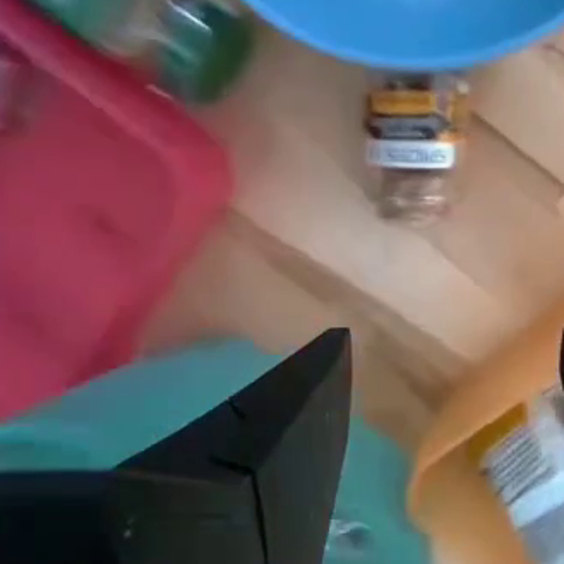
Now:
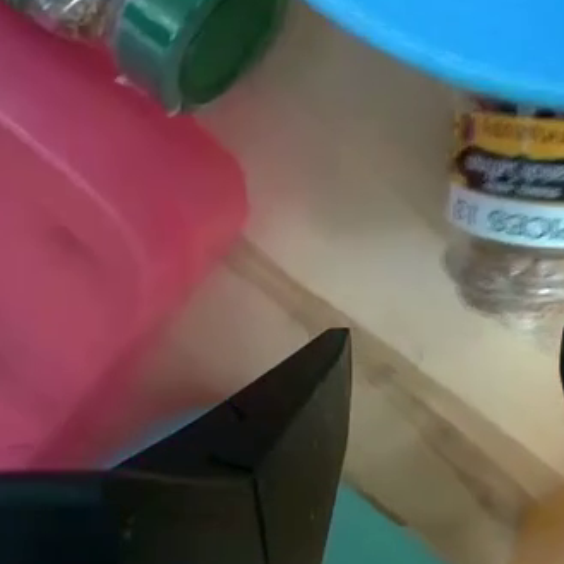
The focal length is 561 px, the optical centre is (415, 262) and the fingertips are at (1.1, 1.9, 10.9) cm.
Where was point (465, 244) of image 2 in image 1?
[378, 174]
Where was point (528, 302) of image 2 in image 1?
[418, 206]
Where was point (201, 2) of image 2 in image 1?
[208, 43]
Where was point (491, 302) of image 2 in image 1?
[396, 210]
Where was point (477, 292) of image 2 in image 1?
[387, 204]
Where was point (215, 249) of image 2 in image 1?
[210, 215]
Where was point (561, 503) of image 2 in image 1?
[466, 377]
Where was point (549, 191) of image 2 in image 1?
[418, 133]
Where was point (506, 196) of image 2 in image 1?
[395, 138]
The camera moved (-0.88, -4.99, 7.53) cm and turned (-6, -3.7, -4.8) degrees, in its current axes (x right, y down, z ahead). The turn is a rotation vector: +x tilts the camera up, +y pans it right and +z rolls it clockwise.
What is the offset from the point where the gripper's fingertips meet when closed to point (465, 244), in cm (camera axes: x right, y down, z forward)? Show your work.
Match in image 1: (378, 174)
Lens distortion: small
Corrected for the turn = (378, 174) rotated by (6, 3.7, 4.8) degrees = (424, 111)
Disparity in y = 111 - 244 = -133 px
Pixels from centre = 111 - 262 = -151 px
Depth = (focal length * move down - pixels from centre * move ahead) / disparity = (561 * (-4.99) - (-151) * 7.53) / (-133) = (-2799.39 - (-1137.03)) / (-133) = -1662.36 / (-133) = 12.5 cm
Right of the camera = (x - centre x) * depth / focal length = (465 - 415) * 12.5 / 561 = 1.1 cm
Down from the camera = (y - centre y) * depth / focal length = (244 - 262) * 12.5 / 561 = -0.4 cm
Offset = (right, down, depth) - fingertips = (1.1, -0.4, 12.5) - (1.1, 1.9, 10.9) = (0.0, -2.3, 1.6) cm
Between the fingers? no
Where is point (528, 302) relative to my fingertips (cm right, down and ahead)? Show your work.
Match in image 1: (418, 206)
Lens distortion: small
Corrected for the turn = (418, 206) rotated by (6, 3.7, 4.8) degrees = (462, 148)
Disparity in y = 148 - 302 = -154 px
Pixels from centre = 148 - 262 = -114 px
Depth = (focal length * move down - pixels from centre * move ahead) / disparity = (561 * (-4.99) - (-114) * 7.53) / (-154) = (-2799.39 - (-858.42)) / (-154) = -1940.97 / (-154) = 12.6 cm
Right of the camera = (x - centre x) * depth / focal length = (528 - 415) * 12.6 / 561 = 2.5 cm
Down from the camera = (y - centre y) * depth / focal length = (302 - 262) * 12.6 / 561 = 0.9 cm
Offset = (right, down, depth) - fingertips = (2.5, 0.9, 12.6) - (1.1, 1.9, 10.9) = (1.4, -1.0, 1.7) cm
Between the fingers? no
